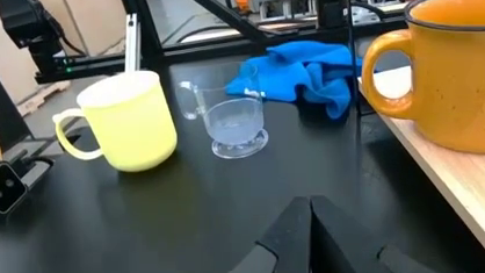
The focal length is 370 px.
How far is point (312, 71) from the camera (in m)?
0.512
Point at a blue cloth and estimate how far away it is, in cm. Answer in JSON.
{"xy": [309, 64], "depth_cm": 53.3}
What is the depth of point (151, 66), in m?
0.748
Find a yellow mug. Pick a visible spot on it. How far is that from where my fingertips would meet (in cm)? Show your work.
Where the fingertips would meet: at (307, 209), depth ≈ 10.9 cm
Yellow mug: at (123, 105), depth ≈ 37.2 cm
Ahead = object depth − fingertip depth = 37.2 − 10.9 = 26.3 cm
Right of the fingertips ≈ -15.8 cm
Down from the fingertips ≈ -5.9 cm
Distance = √(ahead² + right² + down²) = √(26.3² + (-15.8)² + (-5.9)²) = 31.2 cm
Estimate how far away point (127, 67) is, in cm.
68.0
